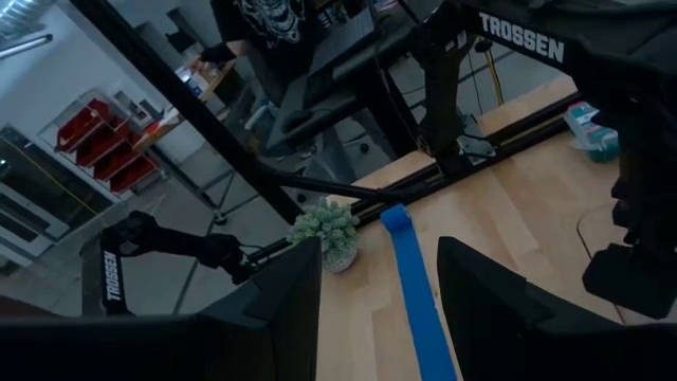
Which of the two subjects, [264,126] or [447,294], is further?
[264,126]

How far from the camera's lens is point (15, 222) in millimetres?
4583

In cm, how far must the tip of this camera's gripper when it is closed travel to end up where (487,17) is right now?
31.6

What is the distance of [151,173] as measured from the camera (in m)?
5.13

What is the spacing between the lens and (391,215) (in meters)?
0.72

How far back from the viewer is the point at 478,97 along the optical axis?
2276mm

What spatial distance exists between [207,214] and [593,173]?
344.7 cm

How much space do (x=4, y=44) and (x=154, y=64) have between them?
520.6cm

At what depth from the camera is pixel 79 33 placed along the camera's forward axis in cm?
415.2

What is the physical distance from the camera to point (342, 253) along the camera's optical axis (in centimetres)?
69.2

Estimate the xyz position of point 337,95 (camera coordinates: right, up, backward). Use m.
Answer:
(-0.011, 0.316, -1.121)

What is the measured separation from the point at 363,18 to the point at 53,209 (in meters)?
5.58

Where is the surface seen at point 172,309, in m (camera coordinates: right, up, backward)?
(-1.318, -0.919, -2.648)

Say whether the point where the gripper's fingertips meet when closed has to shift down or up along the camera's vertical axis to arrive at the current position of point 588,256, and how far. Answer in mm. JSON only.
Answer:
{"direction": "down", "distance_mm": 74}

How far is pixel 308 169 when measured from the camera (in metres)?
2.73

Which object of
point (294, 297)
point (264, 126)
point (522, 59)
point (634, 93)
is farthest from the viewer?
point (264, 126)

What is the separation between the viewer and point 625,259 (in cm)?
31.6

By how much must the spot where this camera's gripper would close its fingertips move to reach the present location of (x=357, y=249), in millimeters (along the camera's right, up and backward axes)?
(22, -102, -611)

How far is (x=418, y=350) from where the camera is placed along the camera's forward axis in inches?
20.72

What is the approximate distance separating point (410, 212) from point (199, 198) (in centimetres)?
290.0

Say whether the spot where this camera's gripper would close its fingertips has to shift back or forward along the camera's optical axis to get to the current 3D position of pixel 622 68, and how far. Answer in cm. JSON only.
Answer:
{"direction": "forward", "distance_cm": 12.1}

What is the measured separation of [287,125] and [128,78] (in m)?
4.42

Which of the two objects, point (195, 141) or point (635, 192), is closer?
point (635, 192)

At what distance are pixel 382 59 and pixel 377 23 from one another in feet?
0.58

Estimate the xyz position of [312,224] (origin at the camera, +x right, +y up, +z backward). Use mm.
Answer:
(-58, -66, -691)

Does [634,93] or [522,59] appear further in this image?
[522,59]

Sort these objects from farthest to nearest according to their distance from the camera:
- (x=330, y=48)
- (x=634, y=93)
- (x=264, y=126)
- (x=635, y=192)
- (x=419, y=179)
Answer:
(x=264, y=126) > (x=330, y=48) > (x=419, y=179) > (x=635, y=192) > (x=634, y=93)
